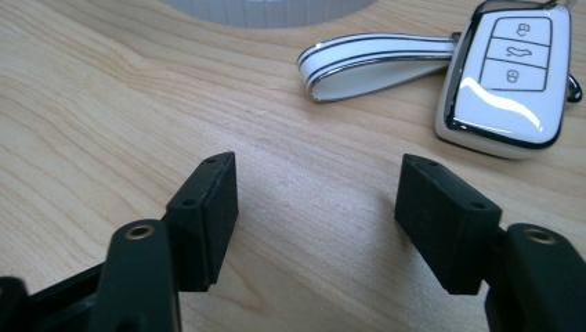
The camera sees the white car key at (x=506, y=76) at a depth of 110 mm.
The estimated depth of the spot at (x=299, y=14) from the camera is 150 mm.
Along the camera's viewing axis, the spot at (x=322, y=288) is 95 mm out.
